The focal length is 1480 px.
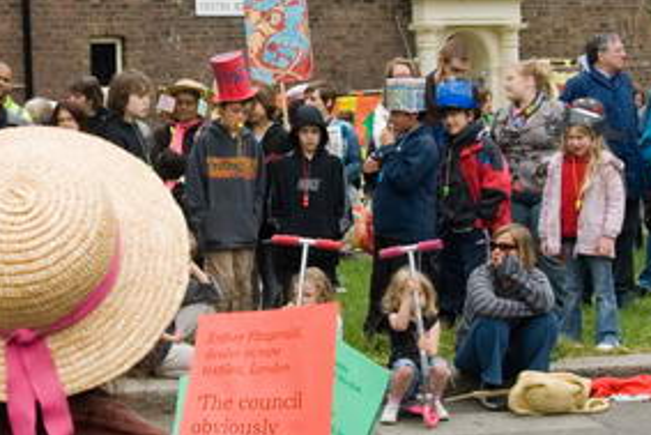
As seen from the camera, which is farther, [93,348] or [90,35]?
[90,35]

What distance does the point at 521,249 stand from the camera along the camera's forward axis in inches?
346

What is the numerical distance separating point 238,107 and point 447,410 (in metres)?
2.63

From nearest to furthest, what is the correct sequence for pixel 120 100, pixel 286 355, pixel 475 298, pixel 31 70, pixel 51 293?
pixel 51 293 < pixel 286 355 < pixel 475 298 < pixel 120 100 < pixel 31 70

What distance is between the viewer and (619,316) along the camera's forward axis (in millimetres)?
10868

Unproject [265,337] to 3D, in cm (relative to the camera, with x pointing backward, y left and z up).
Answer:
(-241, 10, -19)

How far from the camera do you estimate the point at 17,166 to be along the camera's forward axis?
193 cm

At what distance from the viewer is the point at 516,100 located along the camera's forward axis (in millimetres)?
11041

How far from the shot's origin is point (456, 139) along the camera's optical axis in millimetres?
10128

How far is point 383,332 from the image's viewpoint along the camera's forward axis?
396 inches

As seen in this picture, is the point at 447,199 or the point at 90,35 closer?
the point at 447,199

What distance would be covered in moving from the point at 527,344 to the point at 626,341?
142 centimetres

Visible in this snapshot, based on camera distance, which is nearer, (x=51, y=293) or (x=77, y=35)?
(x=51, y=293)

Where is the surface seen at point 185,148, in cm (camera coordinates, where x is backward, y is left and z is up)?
(-1150, 110, 54)

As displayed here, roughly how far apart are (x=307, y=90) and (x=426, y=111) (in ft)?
9.88

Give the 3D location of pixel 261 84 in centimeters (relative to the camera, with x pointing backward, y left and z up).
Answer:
(-1250, 55, 113)

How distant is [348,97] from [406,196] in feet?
30.4

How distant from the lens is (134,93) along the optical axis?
10655 mm

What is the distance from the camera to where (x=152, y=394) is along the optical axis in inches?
342

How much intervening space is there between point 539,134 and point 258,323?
338 inches

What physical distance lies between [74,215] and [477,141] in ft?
27.5

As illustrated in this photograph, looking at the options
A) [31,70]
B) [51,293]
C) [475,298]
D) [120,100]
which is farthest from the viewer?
[31,70]

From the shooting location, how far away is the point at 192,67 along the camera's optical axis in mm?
21544
